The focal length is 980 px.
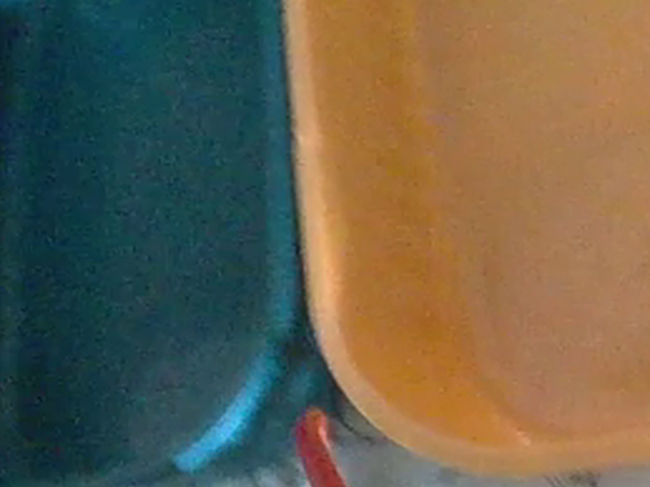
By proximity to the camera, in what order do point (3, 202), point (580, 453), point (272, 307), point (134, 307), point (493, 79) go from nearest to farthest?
1. point (580, 453)
2. point (272, 307)
3. point (493, 79)
4. point (134, 307)
5. point (3, 202)

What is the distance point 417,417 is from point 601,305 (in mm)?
75

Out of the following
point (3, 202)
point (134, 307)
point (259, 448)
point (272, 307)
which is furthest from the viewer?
point (3, 202)

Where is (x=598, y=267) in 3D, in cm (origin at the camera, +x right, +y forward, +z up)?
(7.4, 26.3, -0.7)

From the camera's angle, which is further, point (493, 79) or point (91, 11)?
point (91, 11)

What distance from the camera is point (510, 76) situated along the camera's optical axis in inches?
11.64

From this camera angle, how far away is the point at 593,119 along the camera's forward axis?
0.279 m

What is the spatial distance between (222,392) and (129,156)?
0.332 feet

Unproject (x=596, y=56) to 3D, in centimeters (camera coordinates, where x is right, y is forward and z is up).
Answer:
(7.9, 28.5, 5.4)

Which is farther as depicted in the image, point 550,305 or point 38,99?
point 38,99

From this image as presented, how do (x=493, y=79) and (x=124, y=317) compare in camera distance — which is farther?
(x=124, y=317)

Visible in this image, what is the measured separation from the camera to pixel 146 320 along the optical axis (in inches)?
12.91

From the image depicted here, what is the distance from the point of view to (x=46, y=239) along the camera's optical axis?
1.189 ft

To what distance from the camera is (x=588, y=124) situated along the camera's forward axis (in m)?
0.279

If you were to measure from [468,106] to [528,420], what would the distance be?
9.8cm

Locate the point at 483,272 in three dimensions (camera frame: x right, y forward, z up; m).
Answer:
(0.045, 0.277, -0.008)

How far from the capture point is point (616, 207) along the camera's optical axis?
0.267 metres

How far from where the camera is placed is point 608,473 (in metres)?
0.246

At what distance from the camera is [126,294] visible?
336mm

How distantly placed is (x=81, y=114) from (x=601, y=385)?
223 millimetres

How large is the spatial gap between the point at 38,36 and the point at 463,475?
250mm

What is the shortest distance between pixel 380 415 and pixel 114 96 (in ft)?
0.677

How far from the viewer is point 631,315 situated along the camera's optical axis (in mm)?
254
